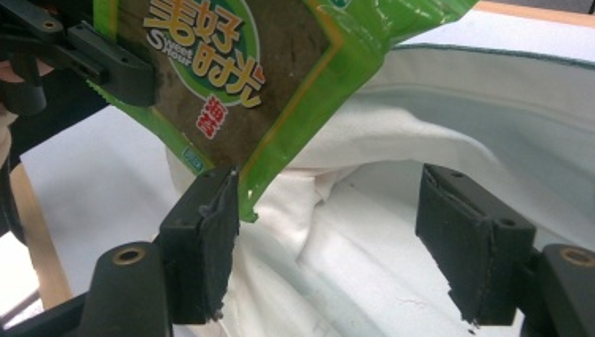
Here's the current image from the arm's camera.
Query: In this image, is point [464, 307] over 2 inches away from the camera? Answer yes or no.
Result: yes
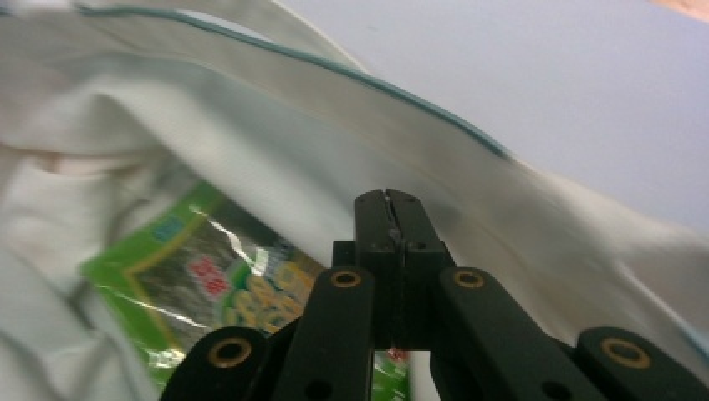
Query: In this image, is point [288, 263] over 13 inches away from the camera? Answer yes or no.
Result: no
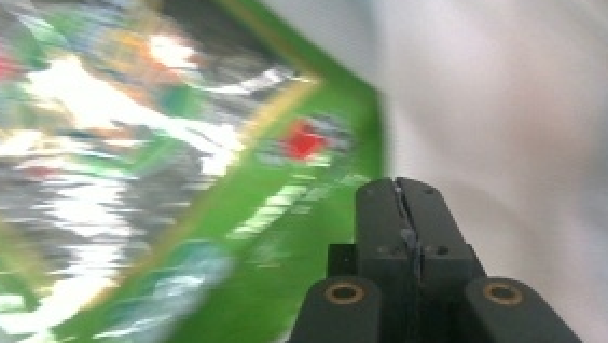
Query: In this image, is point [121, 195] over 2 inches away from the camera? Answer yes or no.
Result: yes
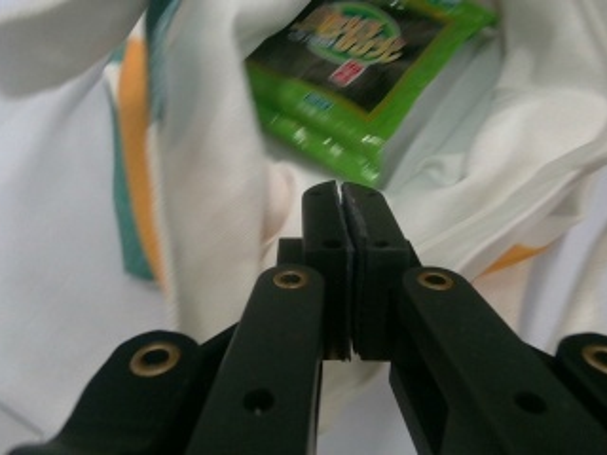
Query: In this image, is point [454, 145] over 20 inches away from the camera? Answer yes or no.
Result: no
